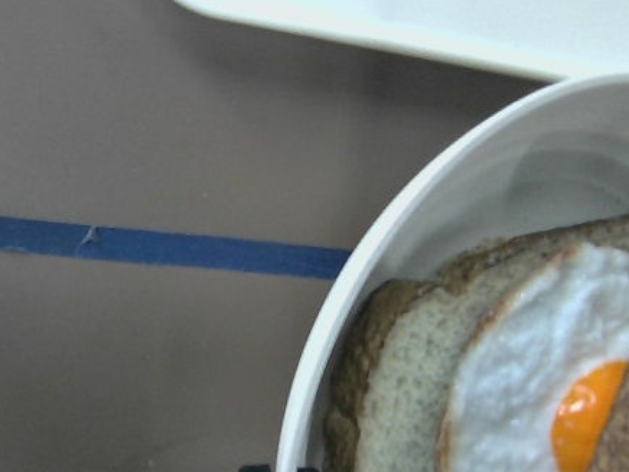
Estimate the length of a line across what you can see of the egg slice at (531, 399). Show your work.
Real size ≈ 3.9 cm
Opposite edges: (457, 369), (602, 428)
Apparent size = √((602 - 457)² + (428 - 369)²) = 157 px
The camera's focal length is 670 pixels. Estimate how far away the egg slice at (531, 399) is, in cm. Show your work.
Distance from the camera = focal length × real size / apparent size = 670 × 3.9 / 157 = 16.6 cm
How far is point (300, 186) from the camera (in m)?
0.203
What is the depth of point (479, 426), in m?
0.163
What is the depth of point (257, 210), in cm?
20.2
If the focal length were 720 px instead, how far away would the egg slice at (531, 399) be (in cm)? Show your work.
Distance from the camera = focal length × real size / apparent size = 720 × 3.9 / 157 = 17.9 cm
